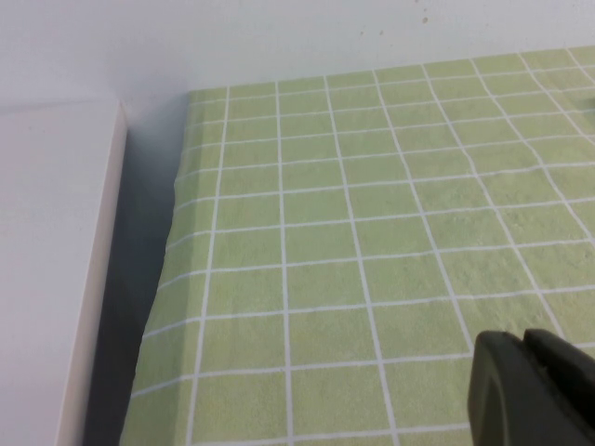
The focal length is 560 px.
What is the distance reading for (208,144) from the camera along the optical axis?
521mm

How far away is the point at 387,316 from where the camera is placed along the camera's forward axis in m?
0.339

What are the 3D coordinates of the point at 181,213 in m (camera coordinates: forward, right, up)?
(0.456, -0.091, 0.014)

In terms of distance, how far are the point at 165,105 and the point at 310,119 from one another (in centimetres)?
18.0

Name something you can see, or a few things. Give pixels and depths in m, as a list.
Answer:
- white grid (355,237): 0.401 m
- white panel (56,261): 0.424 m

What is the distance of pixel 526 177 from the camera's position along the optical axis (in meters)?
0.435

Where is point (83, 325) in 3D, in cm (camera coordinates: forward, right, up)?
(37.6, -14.0, -6.4)

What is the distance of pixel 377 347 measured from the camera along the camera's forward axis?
1.056ft

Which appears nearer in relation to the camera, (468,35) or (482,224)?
(482,224)

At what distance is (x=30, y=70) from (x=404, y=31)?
390 millimetres

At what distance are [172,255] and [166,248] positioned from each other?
0.50 inches

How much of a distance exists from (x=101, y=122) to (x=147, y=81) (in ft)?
0.214

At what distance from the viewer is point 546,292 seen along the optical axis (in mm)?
342

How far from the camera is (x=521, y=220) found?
0.396m

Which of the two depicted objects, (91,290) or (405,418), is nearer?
(405,418)

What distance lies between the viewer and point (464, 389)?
0.295 meters

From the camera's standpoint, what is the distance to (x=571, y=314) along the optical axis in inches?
12.87

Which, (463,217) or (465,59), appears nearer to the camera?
(463,217)
